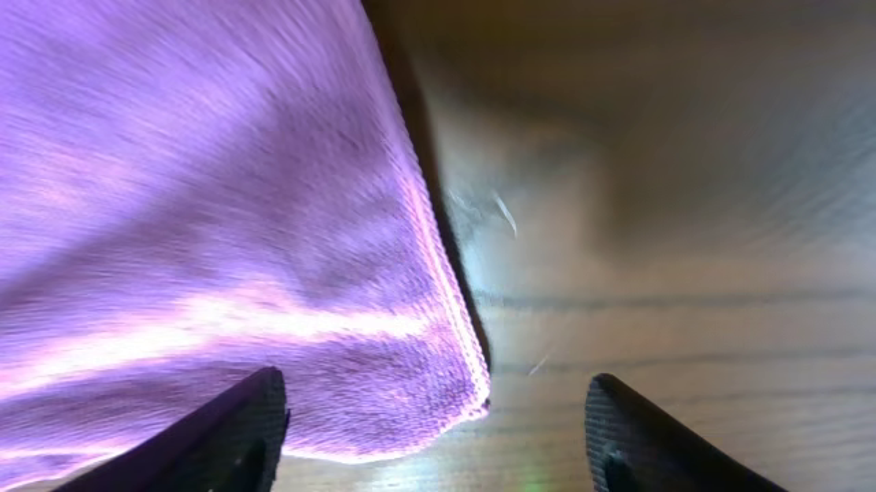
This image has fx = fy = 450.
What forward advance puts the fingertips level with the purple cloth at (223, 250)?
Answer: 3.3 centimetres
right shift needed to reach the purple cloth? (yes/no)
Answer: no
Self-check: in my camera frame, up or down to aim at the purple cloth?
Answer: up
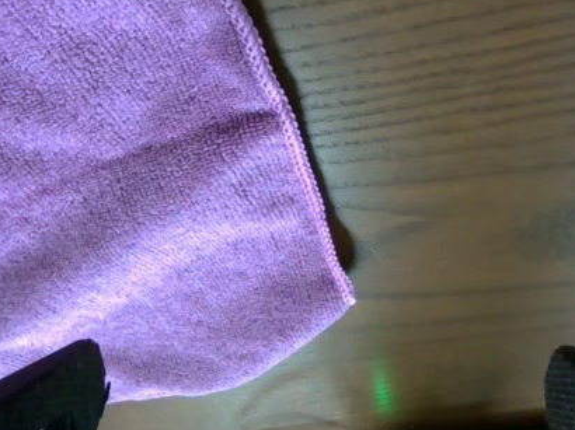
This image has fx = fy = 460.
What forward advance puts the fingertips level with the purple cloth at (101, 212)?
Answer: 8.2 centimetres
right shift needed to reach the purple cloth? (yes/no)
Answer: no
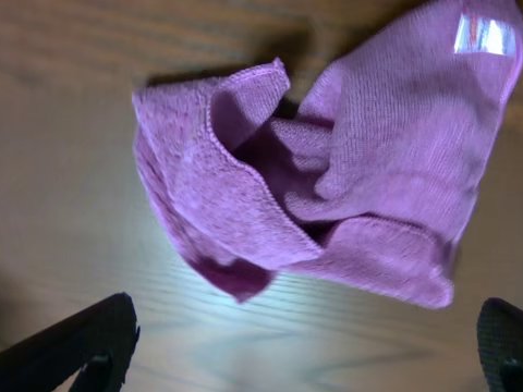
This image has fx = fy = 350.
What forward advance puts the fingertips level with the small white tag?
Answer: 12.9 centimetres
right shift needed to reach the purple cloth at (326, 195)? (yes/no)
Answer: yes
